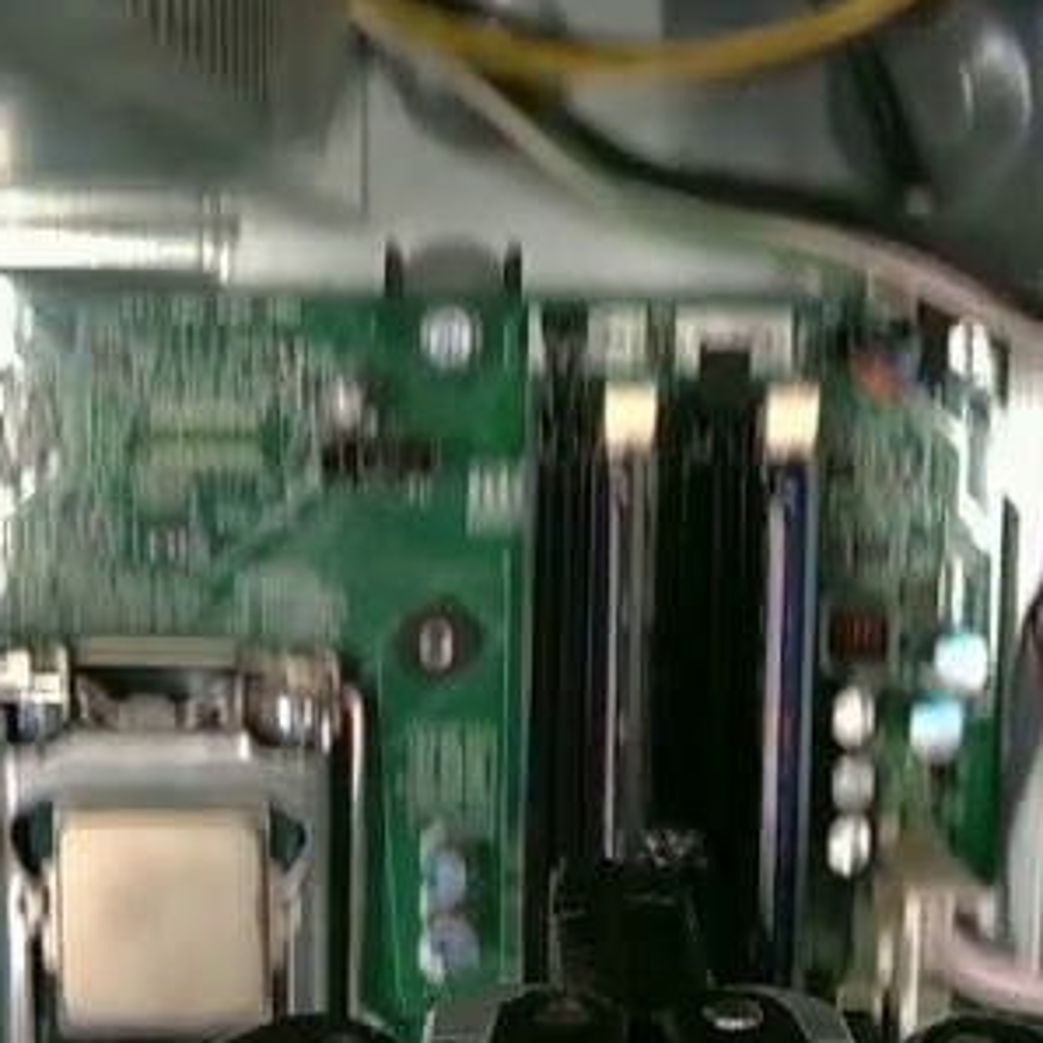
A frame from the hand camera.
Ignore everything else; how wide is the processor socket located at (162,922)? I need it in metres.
Approx. 0.03 meters
